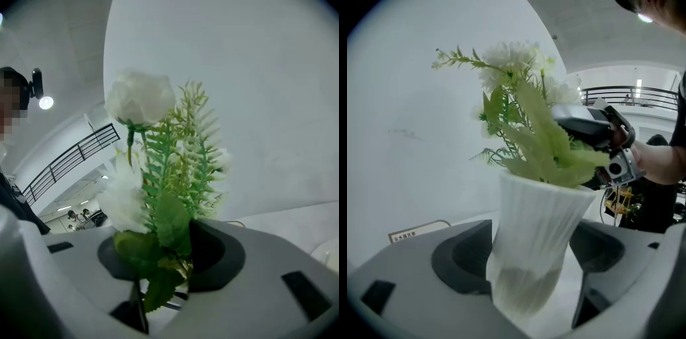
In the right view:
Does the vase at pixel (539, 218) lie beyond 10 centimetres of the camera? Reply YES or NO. NO
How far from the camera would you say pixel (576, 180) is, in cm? 6.0
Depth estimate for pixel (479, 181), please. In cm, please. 40.8
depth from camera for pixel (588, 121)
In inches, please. 2.8
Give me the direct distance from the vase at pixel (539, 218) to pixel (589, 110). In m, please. 0.111
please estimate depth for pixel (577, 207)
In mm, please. 52
